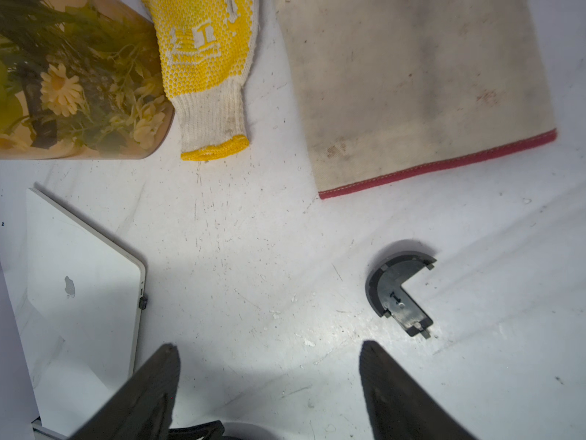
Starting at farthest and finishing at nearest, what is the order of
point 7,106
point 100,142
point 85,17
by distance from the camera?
point 100,142 > point 85,17 > point 7,106

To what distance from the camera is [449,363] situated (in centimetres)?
18.8

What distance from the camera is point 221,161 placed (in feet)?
0.770

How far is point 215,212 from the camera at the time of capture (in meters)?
0.245

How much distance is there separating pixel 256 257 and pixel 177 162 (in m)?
0.132

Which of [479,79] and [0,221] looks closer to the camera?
[479,79]

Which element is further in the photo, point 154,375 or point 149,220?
point 149,220

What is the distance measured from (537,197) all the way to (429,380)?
0.133 m

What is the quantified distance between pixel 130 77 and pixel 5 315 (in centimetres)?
68.6

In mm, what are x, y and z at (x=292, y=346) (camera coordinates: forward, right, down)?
(233, -2, 109)

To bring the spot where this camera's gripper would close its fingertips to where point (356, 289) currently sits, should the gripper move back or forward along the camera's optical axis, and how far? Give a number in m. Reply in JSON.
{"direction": "forward", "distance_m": 0.109}

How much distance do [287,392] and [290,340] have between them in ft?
0.166

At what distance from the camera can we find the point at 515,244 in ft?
0.543

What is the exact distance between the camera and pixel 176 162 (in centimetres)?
25.6

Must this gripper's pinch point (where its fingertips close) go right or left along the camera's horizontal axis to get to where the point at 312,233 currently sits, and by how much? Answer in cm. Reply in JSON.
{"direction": "right", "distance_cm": 2.5}

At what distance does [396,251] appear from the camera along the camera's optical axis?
0.625 feet

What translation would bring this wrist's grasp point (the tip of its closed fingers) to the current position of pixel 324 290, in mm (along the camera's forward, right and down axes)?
(119, 36, 6)

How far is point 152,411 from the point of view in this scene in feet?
0.246

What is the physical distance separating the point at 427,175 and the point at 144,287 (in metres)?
0.328

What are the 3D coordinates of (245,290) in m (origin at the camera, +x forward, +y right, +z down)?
(0.244, -0.049, 0.065)

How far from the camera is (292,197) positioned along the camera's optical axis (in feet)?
0.699

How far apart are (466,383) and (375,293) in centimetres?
7.9

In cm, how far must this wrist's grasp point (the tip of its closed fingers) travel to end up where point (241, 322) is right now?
16.9

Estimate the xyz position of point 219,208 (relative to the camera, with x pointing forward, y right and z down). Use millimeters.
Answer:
(243, -75, -11)

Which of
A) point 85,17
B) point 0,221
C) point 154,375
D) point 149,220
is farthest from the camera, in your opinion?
point 0,221

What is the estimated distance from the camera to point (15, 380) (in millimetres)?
502

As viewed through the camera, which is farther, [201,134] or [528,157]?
[201,134]
